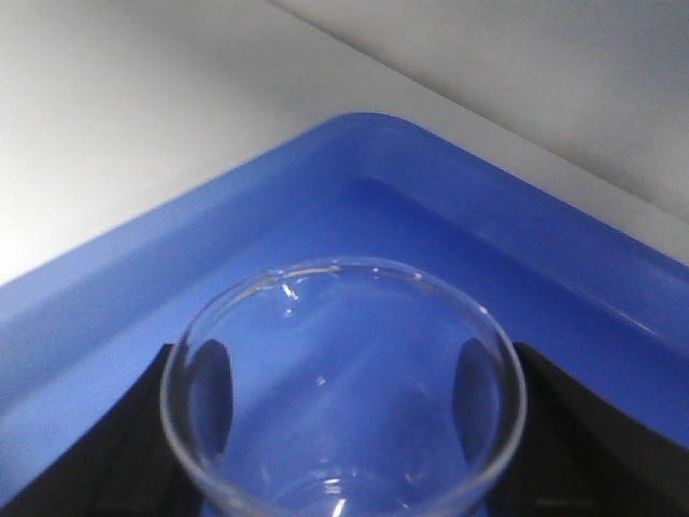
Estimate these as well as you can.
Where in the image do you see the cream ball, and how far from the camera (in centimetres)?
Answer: not visible
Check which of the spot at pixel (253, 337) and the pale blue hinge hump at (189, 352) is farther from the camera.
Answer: not in view
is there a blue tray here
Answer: yes
